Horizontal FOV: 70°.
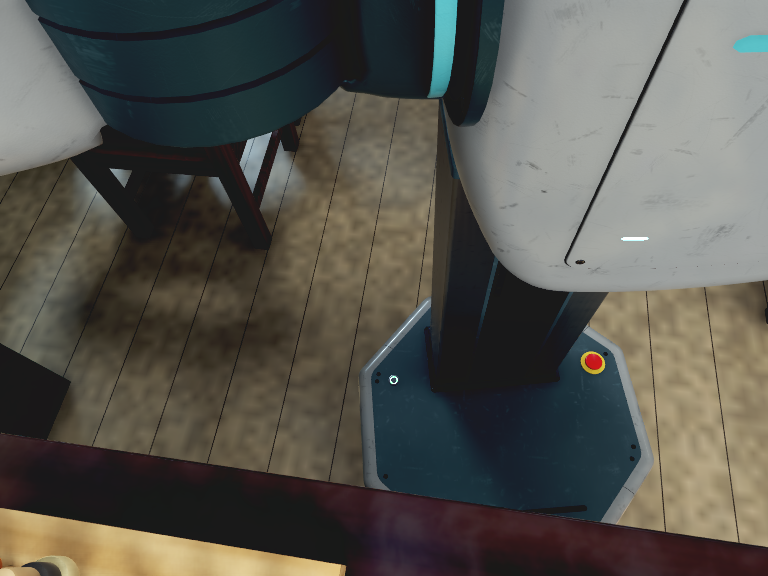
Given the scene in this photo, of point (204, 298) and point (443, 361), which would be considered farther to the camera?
point (204, 298)

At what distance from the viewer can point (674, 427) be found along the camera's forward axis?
1.280 metres

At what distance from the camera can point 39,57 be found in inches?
6.43

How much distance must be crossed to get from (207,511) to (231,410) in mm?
847

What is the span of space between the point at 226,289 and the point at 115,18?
4.701 feet

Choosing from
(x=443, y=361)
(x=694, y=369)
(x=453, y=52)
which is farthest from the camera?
(x=694, y=369)

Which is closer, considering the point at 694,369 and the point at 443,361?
the point at 443,361

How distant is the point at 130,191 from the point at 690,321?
1.546 m

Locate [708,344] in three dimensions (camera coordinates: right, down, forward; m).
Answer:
(0.817, 0.142, 1.368)

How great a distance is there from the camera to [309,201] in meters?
1.650

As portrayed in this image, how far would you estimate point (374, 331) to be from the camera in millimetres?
1440

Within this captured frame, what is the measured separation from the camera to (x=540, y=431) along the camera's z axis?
3.413 ft

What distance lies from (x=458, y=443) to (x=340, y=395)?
0.412m

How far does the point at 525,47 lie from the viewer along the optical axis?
176mm

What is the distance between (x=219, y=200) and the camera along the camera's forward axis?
5.487ft

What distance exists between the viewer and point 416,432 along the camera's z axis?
1.054 metres

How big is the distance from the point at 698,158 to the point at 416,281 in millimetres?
1295

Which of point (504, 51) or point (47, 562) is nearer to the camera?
point (504, 51)

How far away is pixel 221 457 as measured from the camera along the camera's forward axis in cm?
131.2

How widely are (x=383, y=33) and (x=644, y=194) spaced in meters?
0.127

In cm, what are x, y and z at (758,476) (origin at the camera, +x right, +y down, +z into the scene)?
(84.1, 42.3, 122.0)

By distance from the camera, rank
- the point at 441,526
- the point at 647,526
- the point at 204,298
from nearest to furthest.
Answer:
the point at 441,526
the point at 647,526
the point at 204,298

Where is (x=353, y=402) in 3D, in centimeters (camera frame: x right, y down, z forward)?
(-7.6, 28.5, 135.5)
